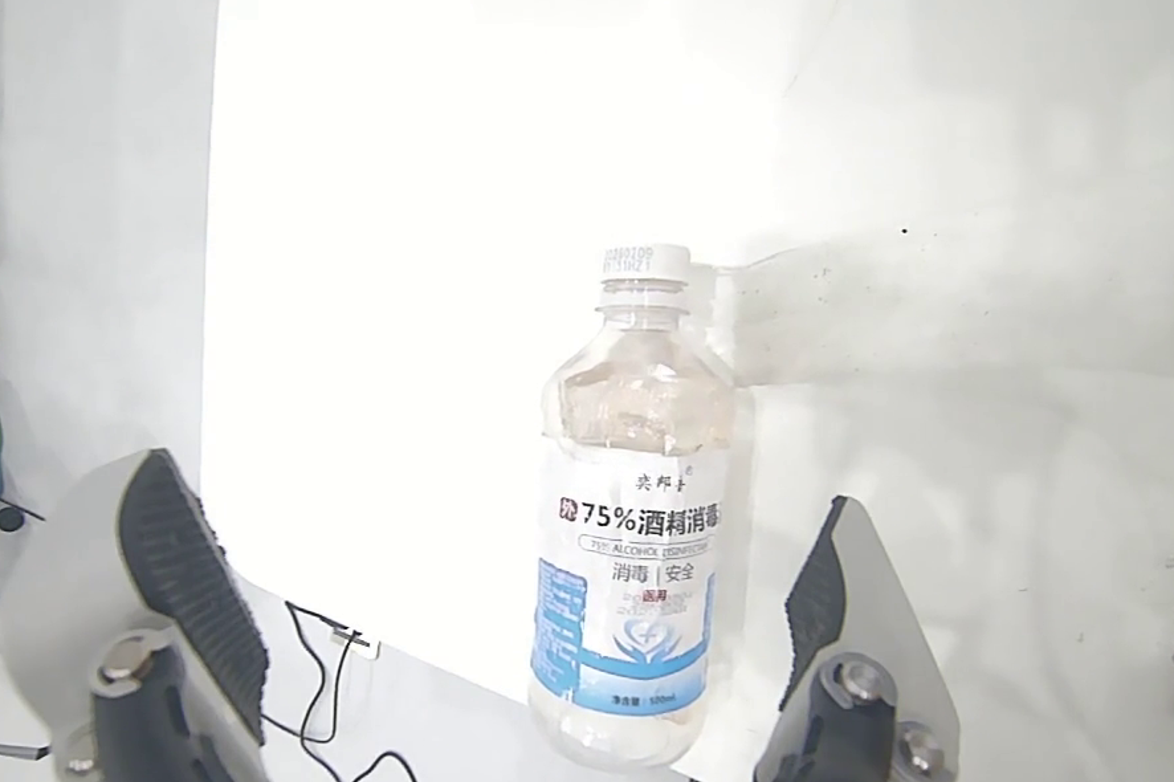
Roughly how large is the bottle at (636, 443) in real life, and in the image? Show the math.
Actual size ≈ 17.4 cm
Edges: (619, 769), (647, 245)
Size in the image = √((647 − 619)² + (769 − 245)²) = 525 px
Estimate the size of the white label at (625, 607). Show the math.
Actual size ≈ 8.9 cm
Edges: (620, 714), (634, 452)
Size in the image = √((634 − 620)² + (714 − 452)²) = 262 px
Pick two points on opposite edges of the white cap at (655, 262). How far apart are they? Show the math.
Actual size ≈ 2.7 cm
Edges: (604, 259), (689, 265)
Size in the image = √((689 − 604)² + (265 − 259)²) = 85 px
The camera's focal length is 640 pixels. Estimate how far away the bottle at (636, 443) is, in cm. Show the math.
Depth = focal length × actual size / size in the image = 640 × 17.4 / 525 = 21.2 cm
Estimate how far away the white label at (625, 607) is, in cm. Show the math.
Depth = focal length × actual size / size in the image = 640 × 8.9 / 262 = 21.7 cm
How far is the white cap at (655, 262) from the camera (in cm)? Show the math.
Depth = focal length × actual size / size in the image = 640 × 2.7 / 85 = 20.3 cm
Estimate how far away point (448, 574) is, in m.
0.309
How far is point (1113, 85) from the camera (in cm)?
17.3
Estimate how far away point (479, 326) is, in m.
0.277
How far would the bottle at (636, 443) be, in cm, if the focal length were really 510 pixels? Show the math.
Depth = focal length × actual size / size in the image = 510 × 17.4 / 525 = 16.9 cm
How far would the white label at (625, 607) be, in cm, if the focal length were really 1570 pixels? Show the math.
Depth = focal length × actual size / size in the image = 1570 × 8.9 / 262 = 53.3 cm
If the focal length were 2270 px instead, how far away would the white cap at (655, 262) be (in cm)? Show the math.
Depth = focal length × actual size / size in the image = 2270 × 2.7 / 85 = 72.1 cm
